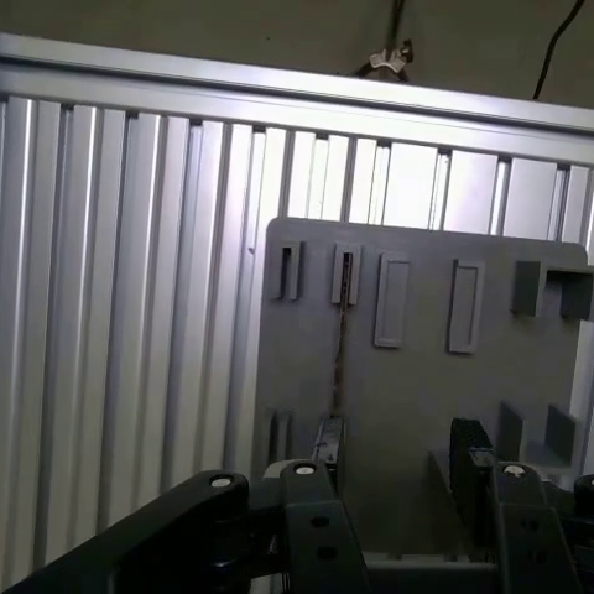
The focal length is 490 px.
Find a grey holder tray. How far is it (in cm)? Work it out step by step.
Location: (464, 321)
Edges: (408, 552), (436, 232)
Apparent span = sqrt((436 - 408)^2 + (552 - 232)^2) = 321 px
Physical span: about 21.4 cm
Depth = focal length * physical span / apparent span = 490 * 21.4 / 321 = 32.7 cm
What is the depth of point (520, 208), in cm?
31.6
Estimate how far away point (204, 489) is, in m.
0.10
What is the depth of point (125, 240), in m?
0.31
